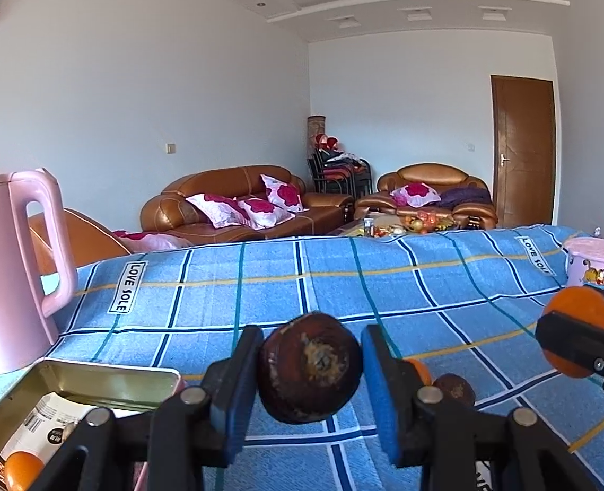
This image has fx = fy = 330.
Q: Which is further off, the spot at pixel (535, 182) or the spot at pixel (374, 333)?
A: spot at pixel (535, 182)
Q: The spot at pixel (534, 93) and the spot at pixel (171, 219): which of them is farther from the lens?
A: spot at pixel (534, 93)
Q: How much more depth does the spot at pixel (316, 129) have than the spot at pixel (320, 255) in metres? Digits only.
A: 4.11
Q: Estimate the distance from the camera to the spot at pixel (561, 143). [metres] Digits only.
A: 3.06
Q: Length of the straight line joining the spot at pixel (374, 333) and the spot at pixel (561, 143) in metres? Digits only.
A: 4.66
